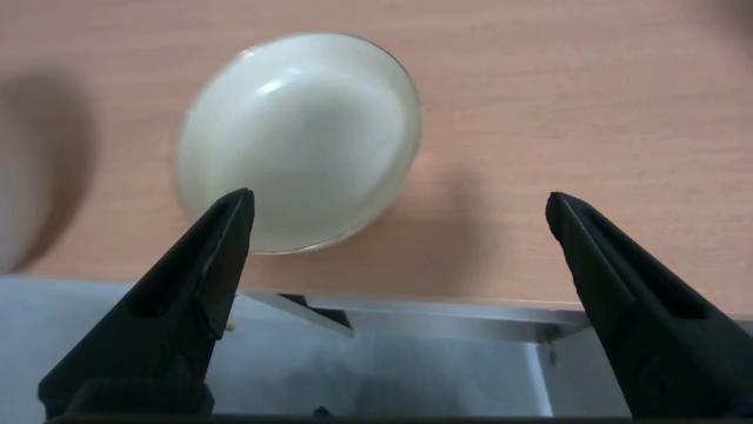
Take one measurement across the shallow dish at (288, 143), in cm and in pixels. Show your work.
Physical span ≈ 14.4 cm
Edge pixels: (178, 143), (418, 143)
Span in the image = 418 - 178 = 240 px
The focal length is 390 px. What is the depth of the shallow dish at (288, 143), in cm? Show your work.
Depth = focal length · physical span / span in the image = 390 · 14.4 / 240 = 23.4 cm
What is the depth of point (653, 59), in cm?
22.5
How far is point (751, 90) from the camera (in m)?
0.210
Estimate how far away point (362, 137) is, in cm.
24.3
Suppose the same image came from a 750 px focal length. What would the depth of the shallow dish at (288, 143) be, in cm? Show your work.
Depth = focal length · physical span / span in the image = 750 · 14.4 / 240 = 45.0 cm
